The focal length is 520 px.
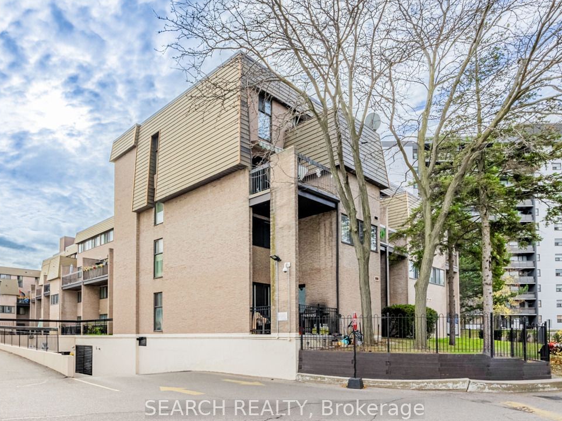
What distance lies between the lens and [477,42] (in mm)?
16135

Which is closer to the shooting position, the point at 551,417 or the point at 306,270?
the point at 551,417

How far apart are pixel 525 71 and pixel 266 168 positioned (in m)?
9.18

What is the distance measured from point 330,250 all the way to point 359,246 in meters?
3.43

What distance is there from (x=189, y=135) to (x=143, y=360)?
10.8 m

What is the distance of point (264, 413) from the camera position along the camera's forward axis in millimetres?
9543

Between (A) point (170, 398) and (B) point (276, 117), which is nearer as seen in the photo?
(A) point (170, 398)

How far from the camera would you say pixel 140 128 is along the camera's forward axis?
90.5ft

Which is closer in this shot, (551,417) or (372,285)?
(551,417)

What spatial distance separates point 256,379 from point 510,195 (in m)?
11.8

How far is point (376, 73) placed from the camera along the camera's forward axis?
56.9 feet

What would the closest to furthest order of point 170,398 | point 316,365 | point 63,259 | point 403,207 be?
point 170,398 → point 316,365 → point 403,207 → point 63,259

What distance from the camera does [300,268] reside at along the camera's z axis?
21.9 m

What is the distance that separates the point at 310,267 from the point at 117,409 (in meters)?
12.4

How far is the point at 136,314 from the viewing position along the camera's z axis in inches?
1009

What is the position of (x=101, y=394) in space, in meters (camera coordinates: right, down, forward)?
(-4.28, 4.40, 12.32)

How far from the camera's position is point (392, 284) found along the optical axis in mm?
30176

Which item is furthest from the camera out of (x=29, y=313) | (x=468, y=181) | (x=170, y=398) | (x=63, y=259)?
(x=29, y=313)

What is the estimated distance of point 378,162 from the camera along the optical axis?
24.6 metres

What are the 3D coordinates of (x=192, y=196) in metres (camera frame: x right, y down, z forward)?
(-3.92, -0.63, 22.94)

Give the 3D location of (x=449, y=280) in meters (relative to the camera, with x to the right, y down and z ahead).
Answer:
(8.42, 3.50, 25.69)

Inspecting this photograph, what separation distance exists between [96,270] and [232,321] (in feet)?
72.5

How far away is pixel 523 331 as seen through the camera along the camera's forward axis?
14184 millimetres
